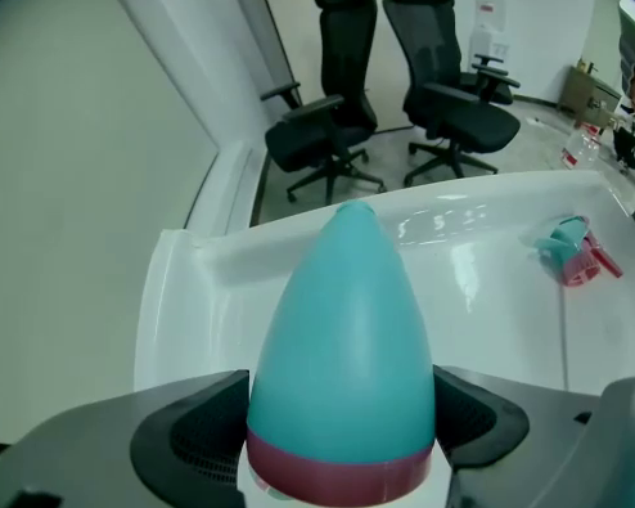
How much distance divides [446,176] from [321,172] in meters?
0.892

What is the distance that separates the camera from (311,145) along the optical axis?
91.7cm

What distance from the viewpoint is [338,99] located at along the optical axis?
26.75 inches

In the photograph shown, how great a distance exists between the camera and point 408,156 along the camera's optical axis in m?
1.396

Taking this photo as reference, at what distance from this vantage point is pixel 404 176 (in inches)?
51.37

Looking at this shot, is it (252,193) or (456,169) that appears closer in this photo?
(456,169)

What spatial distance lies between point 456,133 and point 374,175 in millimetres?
705

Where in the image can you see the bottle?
(343, 345)

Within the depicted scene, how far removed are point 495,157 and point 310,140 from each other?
4.553ft

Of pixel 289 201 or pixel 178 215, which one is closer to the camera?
pixel 178 215

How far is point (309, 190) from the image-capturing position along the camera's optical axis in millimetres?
1512

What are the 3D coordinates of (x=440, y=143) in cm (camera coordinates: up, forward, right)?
(88.0, 124.1, 91.5)

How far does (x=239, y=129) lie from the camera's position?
1.433 m

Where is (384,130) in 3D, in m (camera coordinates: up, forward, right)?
(1.197, 1.655, 0.614)

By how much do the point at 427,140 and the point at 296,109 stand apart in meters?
1.293

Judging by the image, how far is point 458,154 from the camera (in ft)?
3.404

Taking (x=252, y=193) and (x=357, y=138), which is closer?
(x=357, y=138)

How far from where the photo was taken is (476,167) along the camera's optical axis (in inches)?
43.24
